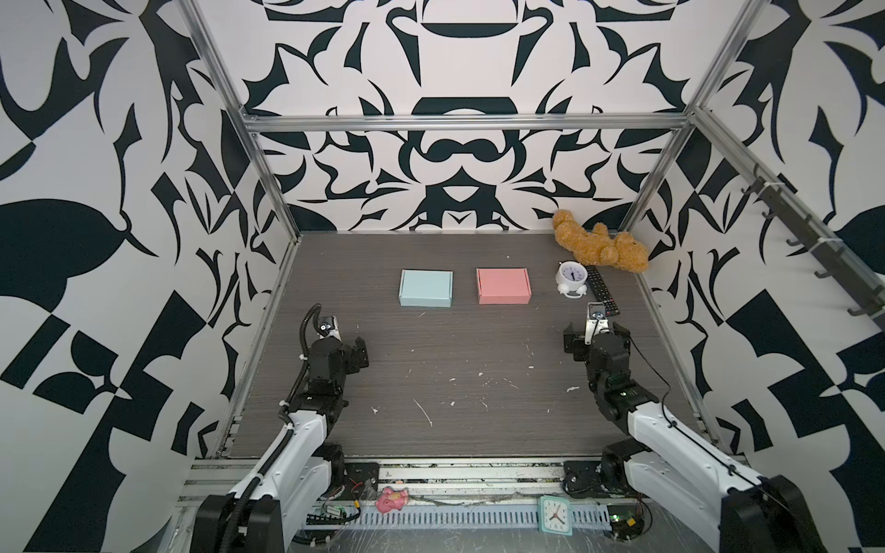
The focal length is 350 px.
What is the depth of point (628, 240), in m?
1.085
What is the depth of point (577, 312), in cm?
104.6
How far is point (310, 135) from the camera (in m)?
0.996
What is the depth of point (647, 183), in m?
1.120
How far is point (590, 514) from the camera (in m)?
0.723
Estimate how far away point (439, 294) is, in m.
1.017
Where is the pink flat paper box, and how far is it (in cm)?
(494, 286), 104.8 cm
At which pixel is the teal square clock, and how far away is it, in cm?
(555, 511), 70.2 cm
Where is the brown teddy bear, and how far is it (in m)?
(596, 246), 1.087 m
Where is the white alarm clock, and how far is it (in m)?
(571, 276), 1.093 m
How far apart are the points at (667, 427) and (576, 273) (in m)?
0.599
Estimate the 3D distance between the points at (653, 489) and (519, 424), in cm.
30.3
